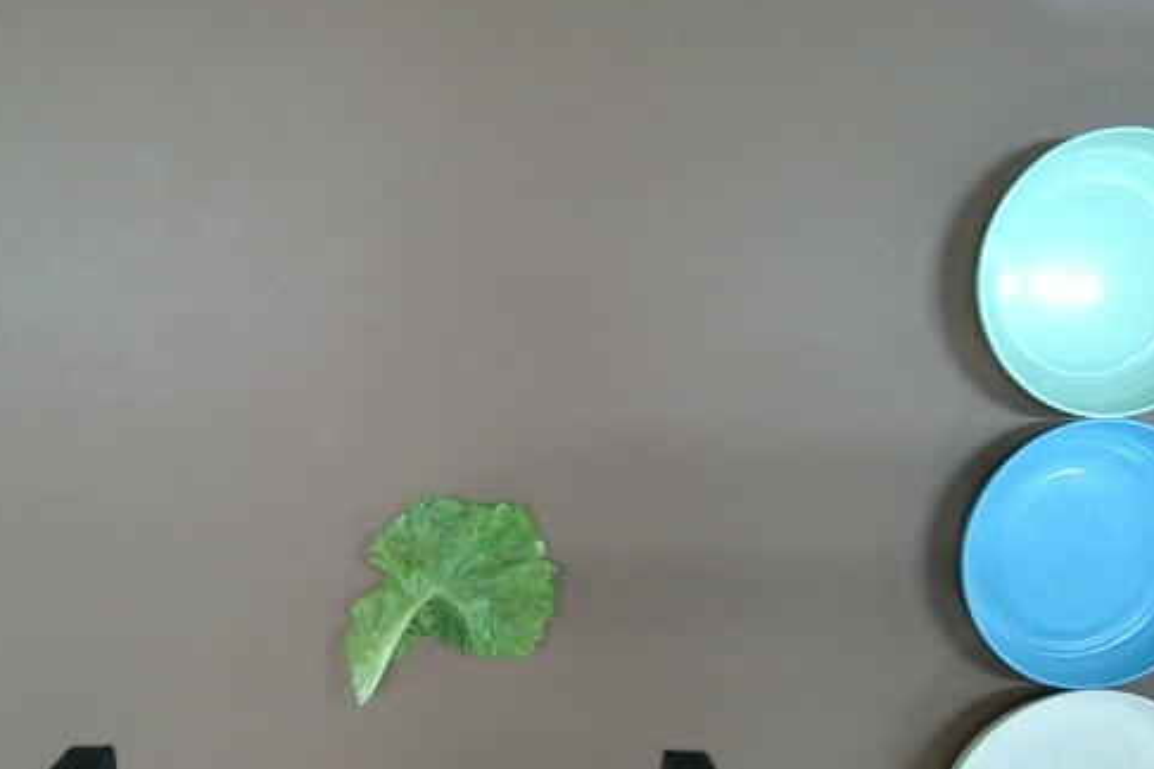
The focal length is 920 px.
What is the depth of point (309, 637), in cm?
65.9
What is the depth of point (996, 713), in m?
0.69
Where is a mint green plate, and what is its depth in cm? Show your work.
Location: (1086, 269)
Edges: (1088, 134), (1088, 414)
Apparent span = 414 − 134 = 280 px
Actual span ≈ 19.2 cm
Distance from the camera = focal length × actual span ÷ apparent span = 920 × 19.2 ÷ 280 = 63.1 cm
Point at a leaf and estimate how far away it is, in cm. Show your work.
Location: (468, 582)
Edges: (351, 613), (544, 555)
Apparent span = √((544 − 351)² + (613 − 555)²) = 202 px
Actual span ≈ 14.3 cm
Distance from the camera = focal length × actual span ÷ apparent span = 920 × 14.3 ÷ 202 = 65.1 cm
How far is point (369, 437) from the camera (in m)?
0.65
